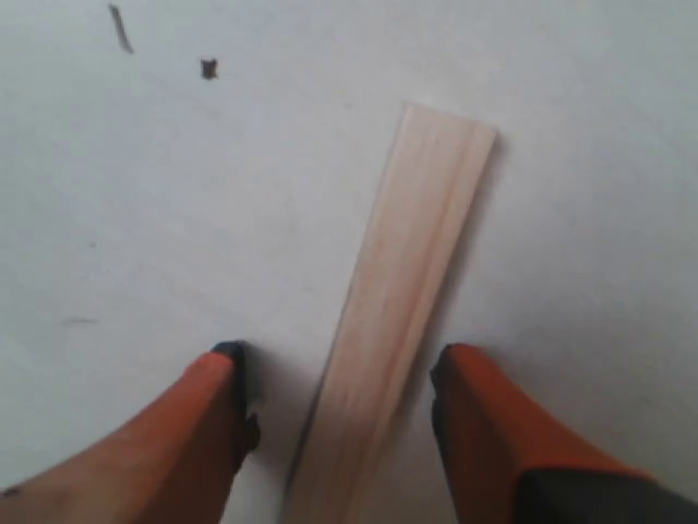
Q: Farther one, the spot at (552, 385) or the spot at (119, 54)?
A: the spot at (552, 385)
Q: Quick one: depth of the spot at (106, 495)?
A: about 0.062 metres
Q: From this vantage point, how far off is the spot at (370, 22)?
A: about 0.102 metres
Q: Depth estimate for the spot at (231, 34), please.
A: about 0.103 metres
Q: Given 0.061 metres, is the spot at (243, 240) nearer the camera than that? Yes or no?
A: no
